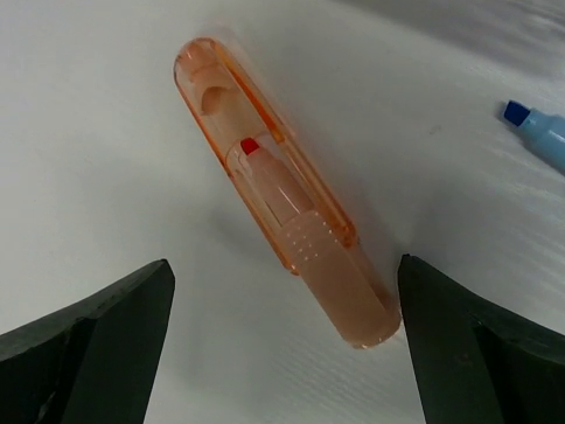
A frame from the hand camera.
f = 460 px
- Could you work out the distance between the spot at 246,300 and the spot at 155,209?
A. 25 millimeters B. 50 millimeters
- B. 50 millimeters
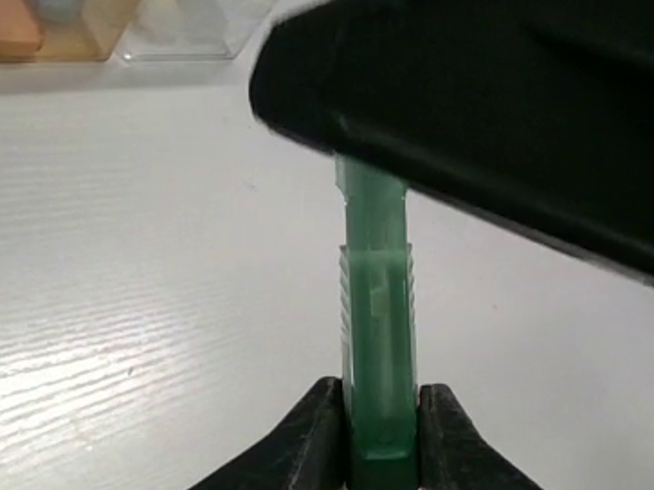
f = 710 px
- Could you work out the distance between the spot at 337,463 and the mint green marker near 377,308?
A. 31 millimeters B. 19 millimeters
- A. 31 millimeters
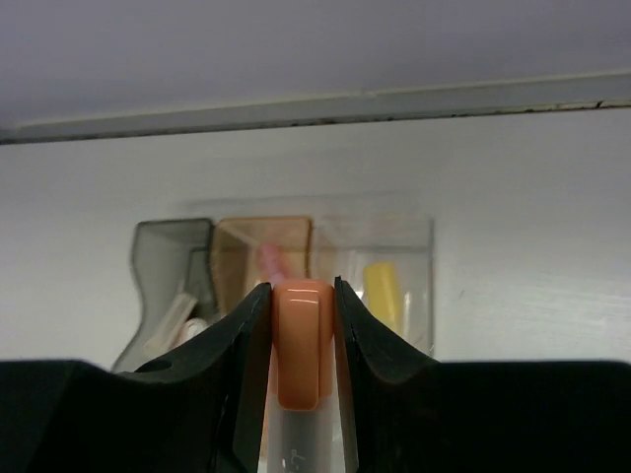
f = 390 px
- Could you work out the distance between the pink marker near 267,261 and the dark grey bin near 167,259?
A. 101 millimeters B. 47 millimeters
- A. 101 millimeters
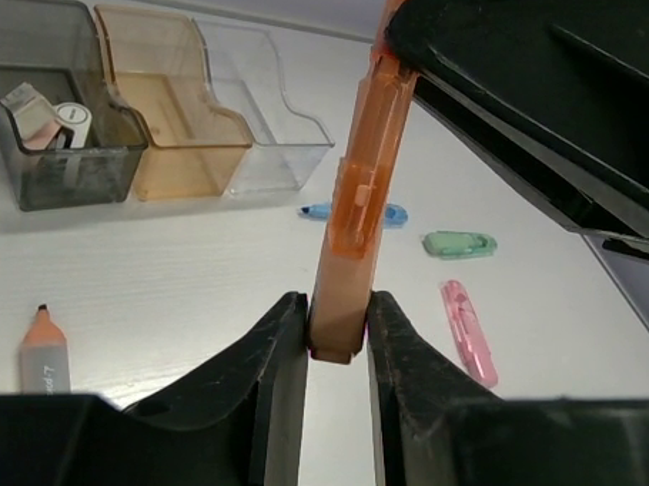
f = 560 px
- Could you work out the distance between the grey bin near 63,178 and the orange marker near 367,183?
A. 309 millimeters B. 164 millimeters C. 46 millimeters D. 87 millimeters
- A. 309 millimeters
